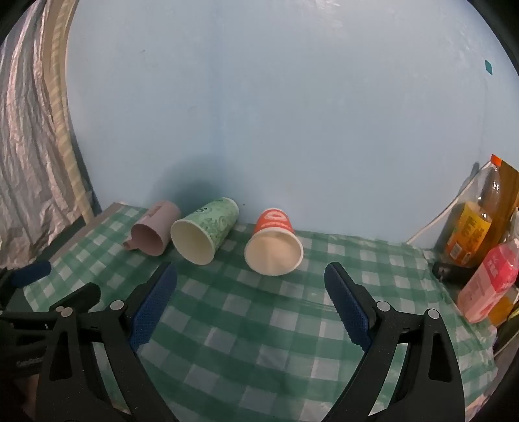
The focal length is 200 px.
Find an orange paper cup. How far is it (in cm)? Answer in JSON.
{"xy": [275, 244], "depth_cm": 34.7}
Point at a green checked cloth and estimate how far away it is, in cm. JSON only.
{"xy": [259, 340], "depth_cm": 21.9}
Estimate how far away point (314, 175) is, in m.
0.340
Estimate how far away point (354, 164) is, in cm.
30.9
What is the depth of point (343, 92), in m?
0.251
